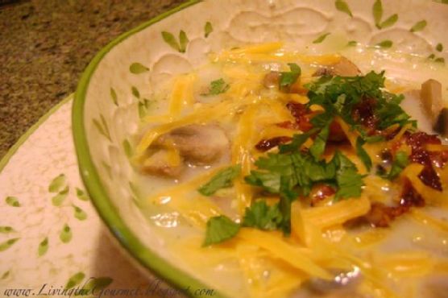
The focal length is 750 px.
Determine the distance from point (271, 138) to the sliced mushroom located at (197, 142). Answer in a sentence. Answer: The Euclidean distance from point (271, 138) to the sliced mushroom located at (197, 142) measures 27 mm.
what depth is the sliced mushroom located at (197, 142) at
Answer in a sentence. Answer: The camera is separated from the sliced mushroom located at (197, 142) by 278 mm.
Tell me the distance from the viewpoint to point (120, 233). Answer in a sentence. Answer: The scene depth at point (120, 233) is 215 mm.
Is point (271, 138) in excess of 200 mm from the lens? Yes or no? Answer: yes
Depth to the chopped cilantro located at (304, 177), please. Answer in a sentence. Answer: The scene depth at the chopped cilantro located at (304, 177) is 256 mm.
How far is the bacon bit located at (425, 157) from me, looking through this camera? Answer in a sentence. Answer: Looking through the camera, the bacon bit located at (425, 157) is about 268 mm away.
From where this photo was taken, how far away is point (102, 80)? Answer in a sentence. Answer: The distance from the camera to point (102, 80) is 272 mm.
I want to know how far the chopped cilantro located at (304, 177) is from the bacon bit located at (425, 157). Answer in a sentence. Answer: The distance from the chopped cilantro located at (304, 177) to the bacon bit located at (425, 157) is 47 mm.
